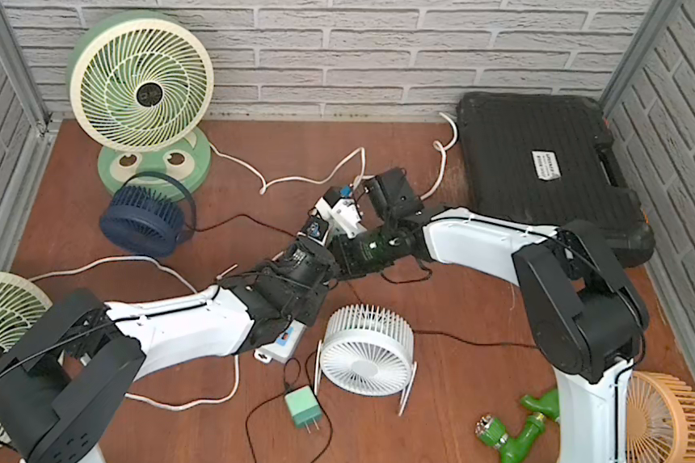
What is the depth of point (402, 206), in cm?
82.6
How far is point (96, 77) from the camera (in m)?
0.891
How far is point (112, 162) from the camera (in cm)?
112.1
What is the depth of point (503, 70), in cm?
117.8
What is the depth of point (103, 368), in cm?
46.3
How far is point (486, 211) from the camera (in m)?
1.030
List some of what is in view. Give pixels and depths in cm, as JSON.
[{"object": "green usb charger", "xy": [303, 398], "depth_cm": 85.0}, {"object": "orange small fan", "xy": [671, 431], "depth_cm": 71.7}, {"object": "small navy blue fan", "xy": [136, 220], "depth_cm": 92.2}, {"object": "small white desk fan", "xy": [368, 349], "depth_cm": 78.7}, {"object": "green plastic toy", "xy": [545, 407], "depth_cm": 84.8}, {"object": "white power strip cable", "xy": [440, 148], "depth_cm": 112.8}]
